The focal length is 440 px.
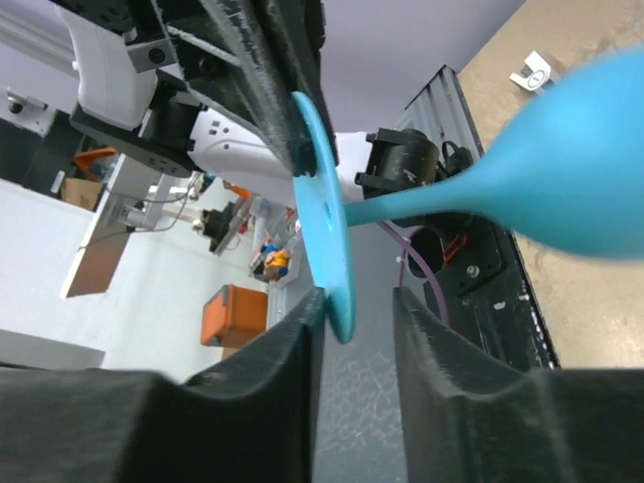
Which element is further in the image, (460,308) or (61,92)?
(61,92)

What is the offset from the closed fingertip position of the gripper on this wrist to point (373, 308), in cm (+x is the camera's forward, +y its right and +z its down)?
(46.5, 6.1, 7.7)

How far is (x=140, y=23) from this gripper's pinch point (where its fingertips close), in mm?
135

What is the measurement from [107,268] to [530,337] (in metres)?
1.086

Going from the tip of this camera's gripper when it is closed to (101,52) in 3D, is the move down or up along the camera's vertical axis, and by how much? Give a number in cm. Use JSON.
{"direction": "up", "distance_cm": 15.9}

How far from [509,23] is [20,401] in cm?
68.8

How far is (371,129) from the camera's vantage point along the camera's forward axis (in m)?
0.778

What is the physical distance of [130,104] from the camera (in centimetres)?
42.1

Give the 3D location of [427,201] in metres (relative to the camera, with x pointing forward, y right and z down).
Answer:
(0.134, 0.033, -0.012)

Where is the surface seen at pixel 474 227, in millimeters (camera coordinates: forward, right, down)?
(487, 175, -15)

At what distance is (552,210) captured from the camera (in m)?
0.127

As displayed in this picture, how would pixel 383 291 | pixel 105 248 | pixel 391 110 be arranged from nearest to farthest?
pixel 383 291 → pixel 391 110 → pixel 105 248

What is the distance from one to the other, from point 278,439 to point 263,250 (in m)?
1.214

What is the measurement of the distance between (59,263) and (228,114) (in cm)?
274.0

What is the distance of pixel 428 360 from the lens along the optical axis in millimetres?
81

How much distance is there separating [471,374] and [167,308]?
9.209 ft

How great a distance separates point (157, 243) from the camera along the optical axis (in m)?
2.830

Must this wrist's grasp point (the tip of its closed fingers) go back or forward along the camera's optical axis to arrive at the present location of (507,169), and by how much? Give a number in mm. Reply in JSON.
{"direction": "back", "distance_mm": 19}

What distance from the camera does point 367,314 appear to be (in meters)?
0.619

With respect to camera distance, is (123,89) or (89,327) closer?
(123,89)

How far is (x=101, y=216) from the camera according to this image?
3.511 ft

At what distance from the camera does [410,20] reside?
62.3 cm

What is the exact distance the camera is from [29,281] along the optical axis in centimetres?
242.1

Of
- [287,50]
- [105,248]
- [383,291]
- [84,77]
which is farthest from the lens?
[105,248]

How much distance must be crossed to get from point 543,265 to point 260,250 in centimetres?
98.5

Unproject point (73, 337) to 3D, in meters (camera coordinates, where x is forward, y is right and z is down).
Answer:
(2.407, -1.295, 0.507)

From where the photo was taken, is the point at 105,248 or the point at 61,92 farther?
the point at 105,248
